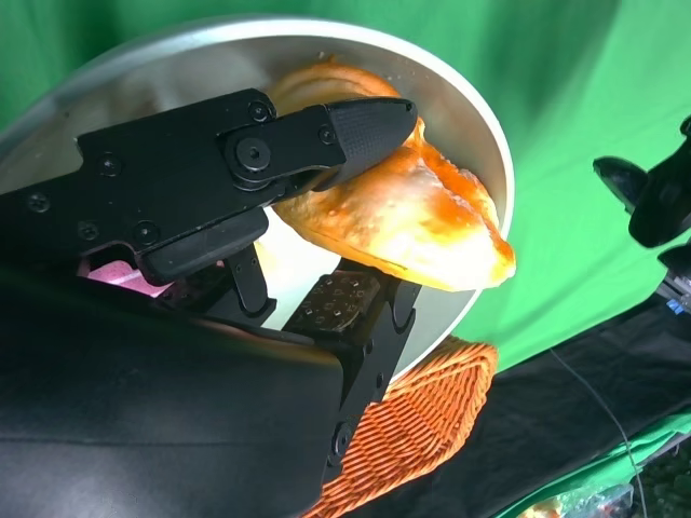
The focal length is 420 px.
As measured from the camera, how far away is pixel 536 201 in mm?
328

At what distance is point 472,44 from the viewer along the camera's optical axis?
21.8cm

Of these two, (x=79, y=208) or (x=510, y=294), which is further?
(x=510, y=294)

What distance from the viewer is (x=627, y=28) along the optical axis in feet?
0.83

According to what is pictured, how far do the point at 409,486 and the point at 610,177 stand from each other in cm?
76.5

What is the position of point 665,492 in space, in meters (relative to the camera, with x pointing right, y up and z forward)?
(2.260, -1.687, 2.982)

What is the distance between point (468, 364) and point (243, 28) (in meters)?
0.24

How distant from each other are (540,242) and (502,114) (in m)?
0.15

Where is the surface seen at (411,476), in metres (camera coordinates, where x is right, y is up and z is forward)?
(0.056, -0.202, 0.384)

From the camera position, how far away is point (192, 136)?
75 millimetres

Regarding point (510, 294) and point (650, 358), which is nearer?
point (510, 294)

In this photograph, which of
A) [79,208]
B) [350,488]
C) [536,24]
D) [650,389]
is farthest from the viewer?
[650,389]

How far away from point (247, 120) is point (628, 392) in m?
0.98

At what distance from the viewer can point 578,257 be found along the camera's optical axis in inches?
16.30

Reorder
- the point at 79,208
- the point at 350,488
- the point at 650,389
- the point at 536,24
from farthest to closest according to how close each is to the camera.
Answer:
1. the point at 650,389
2. the point at 350,488
3. the point at 536,24
4. the point at 79,208

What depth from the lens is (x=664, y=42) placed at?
0.901 feet

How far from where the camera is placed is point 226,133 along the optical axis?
7.8 centimetres

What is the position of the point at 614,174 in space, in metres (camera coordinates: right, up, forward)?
(0.118, 0.037, 0.185)

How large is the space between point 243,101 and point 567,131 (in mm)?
279

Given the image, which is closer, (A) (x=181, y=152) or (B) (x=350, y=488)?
(A) (x=181, y=152)

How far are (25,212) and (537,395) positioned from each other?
0.95 metres

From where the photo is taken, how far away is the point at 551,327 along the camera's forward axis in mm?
501

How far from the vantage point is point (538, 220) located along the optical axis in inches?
13.64
